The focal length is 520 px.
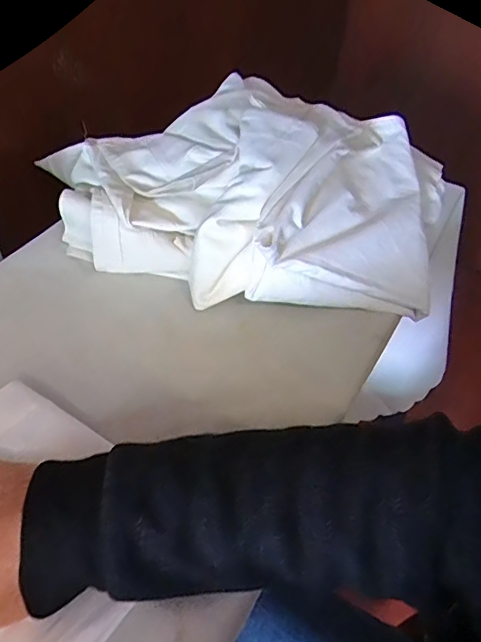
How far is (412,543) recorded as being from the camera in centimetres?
28.4

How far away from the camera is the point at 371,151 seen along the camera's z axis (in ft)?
1.950

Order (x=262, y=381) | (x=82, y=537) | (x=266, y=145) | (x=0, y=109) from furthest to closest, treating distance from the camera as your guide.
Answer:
(x=0, y=109)
(x=266, y=145)
(x=262, y=381)
(x=82, y=537)

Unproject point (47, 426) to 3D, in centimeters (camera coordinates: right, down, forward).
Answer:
(-15.1, 8.2, 40.2)

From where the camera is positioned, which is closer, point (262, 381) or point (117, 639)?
point (117, 639)

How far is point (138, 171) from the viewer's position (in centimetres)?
56.7

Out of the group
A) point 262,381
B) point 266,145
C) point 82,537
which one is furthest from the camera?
point 266,145

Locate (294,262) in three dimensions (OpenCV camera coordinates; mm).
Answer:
(51, -56, 491)

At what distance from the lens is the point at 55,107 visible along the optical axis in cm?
123.2

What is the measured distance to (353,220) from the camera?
20.53 inches

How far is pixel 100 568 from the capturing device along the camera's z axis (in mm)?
289

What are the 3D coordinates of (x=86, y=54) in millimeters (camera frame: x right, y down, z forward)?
(-378, -653, 1264)

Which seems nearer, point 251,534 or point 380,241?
point 251,534

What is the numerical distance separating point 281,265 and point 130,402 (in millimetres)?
188

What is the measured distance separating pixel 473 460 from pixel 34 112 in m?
1.251

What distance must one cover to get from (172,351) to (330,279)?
16.6 centimetres

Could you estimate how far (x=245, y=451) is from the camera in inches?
12.78

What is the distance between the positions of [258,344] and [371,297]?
130 mm

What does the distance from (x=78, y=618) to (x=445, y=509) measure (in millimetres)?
222

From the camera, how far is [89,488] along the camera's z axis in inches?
12.12

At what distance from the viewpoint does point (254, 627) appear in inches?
20.53

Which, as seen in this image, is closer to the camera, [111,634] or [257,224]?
[111,634]

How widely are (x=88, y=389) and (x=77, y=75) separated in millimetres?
1071
